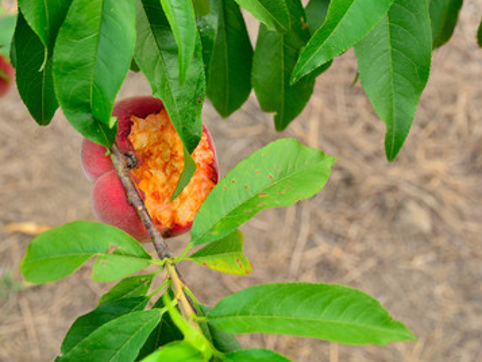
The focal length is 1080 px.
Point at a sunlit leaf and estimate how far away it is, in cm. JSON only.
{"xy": [308, 312], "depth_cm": 46.2}
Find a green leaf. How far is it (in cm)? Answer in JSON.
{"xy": [96, 42], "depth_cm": 45.2}
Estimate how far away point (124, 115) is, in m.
0.61
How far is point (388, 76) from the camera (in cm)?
55.8
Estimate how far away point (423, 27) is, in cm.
55.1
